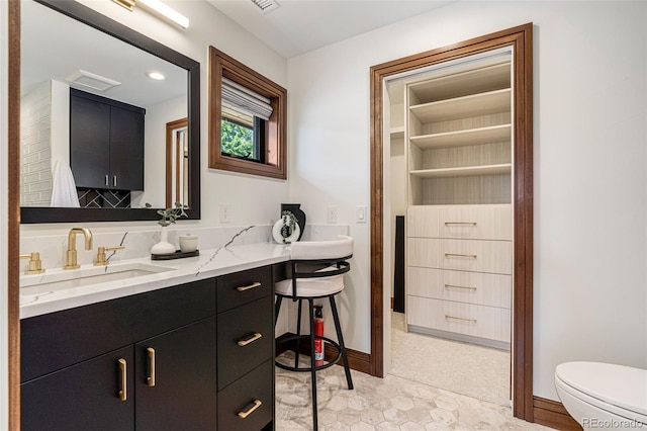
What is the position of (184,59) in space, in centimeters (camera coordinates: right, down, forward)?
(-79, -88, 168)

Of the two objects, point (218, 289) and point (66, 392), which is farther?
point (218, 289)

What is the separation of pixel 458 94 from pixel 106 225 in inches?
123

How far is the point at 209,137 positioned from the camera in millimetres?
1818

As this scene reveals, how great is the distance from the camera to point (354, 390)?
73.3 inches

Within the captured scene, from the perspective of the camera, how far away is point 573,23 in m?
1.51

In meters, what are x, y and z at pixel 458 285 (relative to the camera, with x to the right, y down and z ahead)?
(1.17, 0.61, 2.58)

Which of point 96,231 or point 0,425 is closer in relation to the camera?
point 0,425

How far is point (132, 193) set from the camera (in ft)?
4.84

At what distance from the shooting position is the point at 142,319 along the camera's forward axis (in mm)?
932

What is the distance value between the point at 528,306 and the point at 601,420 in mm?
561

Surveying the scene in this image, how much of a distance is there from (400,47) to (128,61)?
1597 mm

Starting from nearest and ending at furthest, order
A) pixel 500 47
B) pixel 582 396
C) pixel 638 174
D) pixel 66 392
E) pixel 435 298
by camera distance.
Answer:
1. pixel 66 392
2. pixel 582 396
3. pixel 638 174
4. pixel 500 47
5. pixel 435 298

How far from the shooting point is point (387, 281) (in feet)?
6.91

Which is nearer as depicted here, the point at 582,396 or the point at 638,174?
the point at 582,396

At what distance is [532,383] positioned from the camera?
1.59m

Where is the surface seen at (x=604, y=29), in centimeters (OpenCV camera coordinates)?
(137, -91, 145)

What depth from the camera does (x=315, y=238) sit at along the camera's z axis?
7.48 feet

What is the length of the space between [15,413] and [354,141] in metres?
2.00

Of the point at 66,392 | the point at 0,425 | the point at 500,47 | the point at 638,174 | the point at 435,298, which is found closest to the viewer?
the point at 0,425

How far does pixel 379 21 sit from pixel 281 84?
2.83 ft

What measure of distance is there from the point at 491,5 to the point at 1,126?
7.20 ft

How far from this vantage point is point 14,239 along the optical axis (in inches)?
16.0
